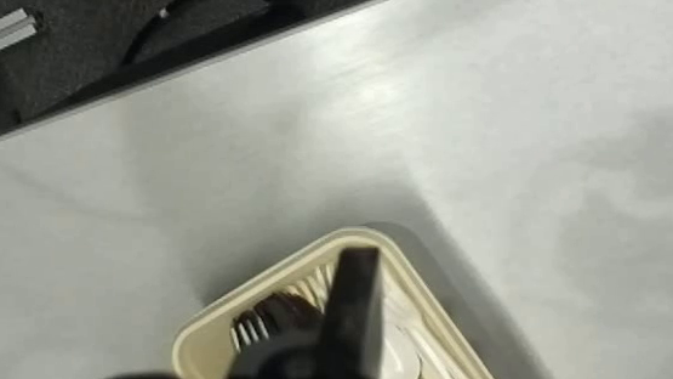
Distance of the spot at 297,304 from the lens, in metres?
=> Approximately 0.529 metres.
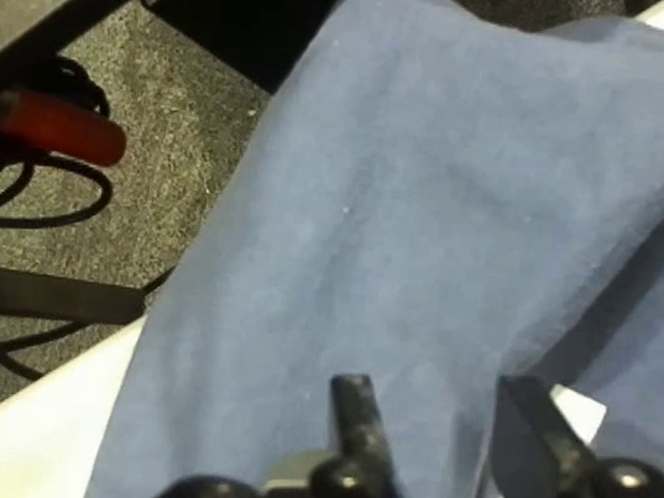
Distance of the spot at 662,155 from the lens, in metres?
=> Approximately 0.188 metres.
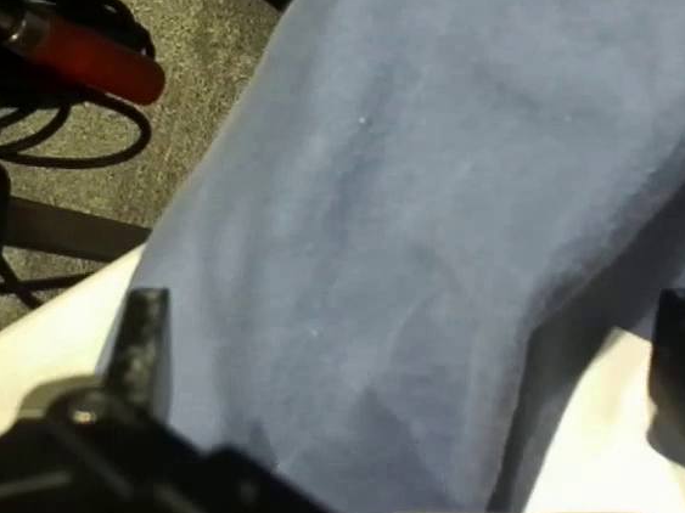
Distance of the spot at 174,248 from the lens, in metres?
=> Approximately 0.228 metres.
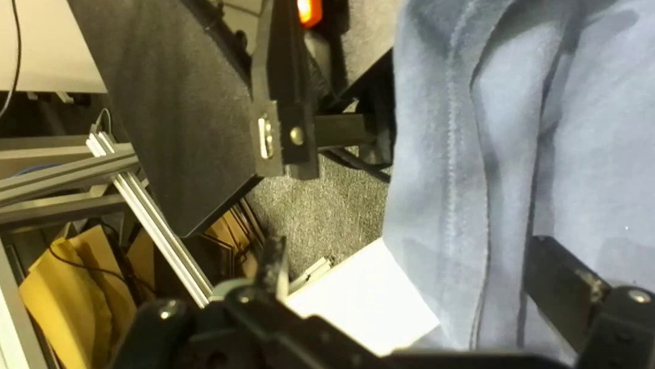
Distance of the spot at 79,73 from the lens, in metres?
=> Approximately 1.270 metres.
